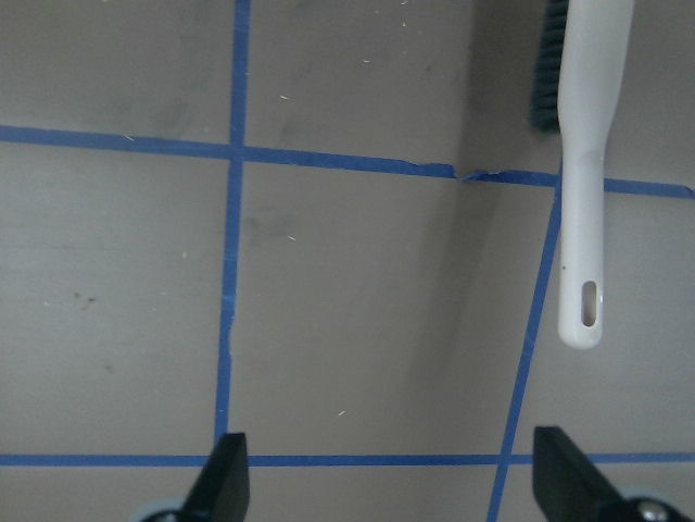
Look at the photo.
(1) Can you tell how far pixel 383,433 is from the camera? [m] Digits only.
Solution: 0.410
(2) For the log: distance between pixel 73,262 and pixel 645,378? [m] Digits only.
Solution: 0.460
(3) Can you see whether pixel 73,262 or pixel 645,378 is farther from the camera?
Solution: pixel 645,378
(4) What is the distance between the camera and pixel 539,164? [m] Digits only.
Solution: 0.368
(5) If I'm looking through this camera, how far away is pixel 75,227? [m] Digits only.
Solution: 0.337
(6) If I'm looking through this camera, how far away is pixel 75,49? [m] Digits only.
Solution: 0.309
(7) Where along the depth axis is pixel 670,19, counting from the camera? [m] Digits only.
Solution: 0.351
(8) how far is pixel 75,227 from pixel 383,433 in real life
[m] Digits only.
Solution: 0.276
